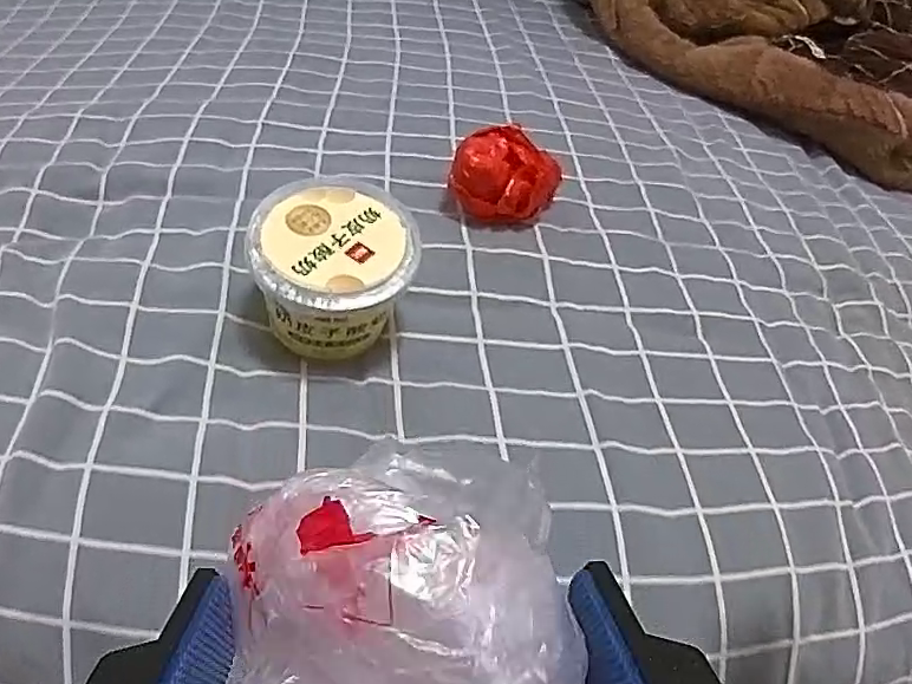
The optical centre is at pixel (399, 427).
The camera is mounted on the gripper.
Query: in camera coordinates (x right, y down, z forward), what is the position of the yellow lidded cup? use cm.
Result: (-3.0, -7.0, 34.3)
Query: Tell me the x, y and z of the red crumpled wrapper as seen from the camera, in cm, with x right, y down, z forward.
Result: (6.9, -15.2, 44.3)
